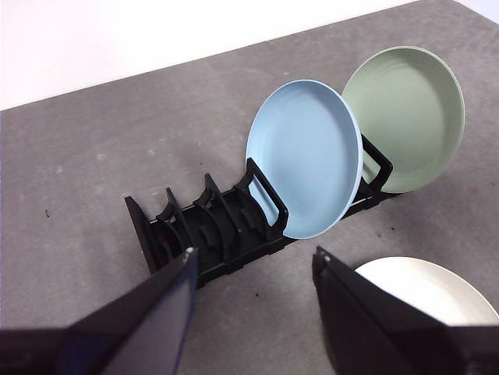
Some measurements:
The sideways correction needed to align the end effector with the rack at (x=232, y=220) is 28 mm left.
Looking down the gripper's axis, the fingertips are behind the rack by 272 mm.
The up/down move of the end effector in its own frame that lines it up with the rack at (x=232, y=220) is 115 mm down.
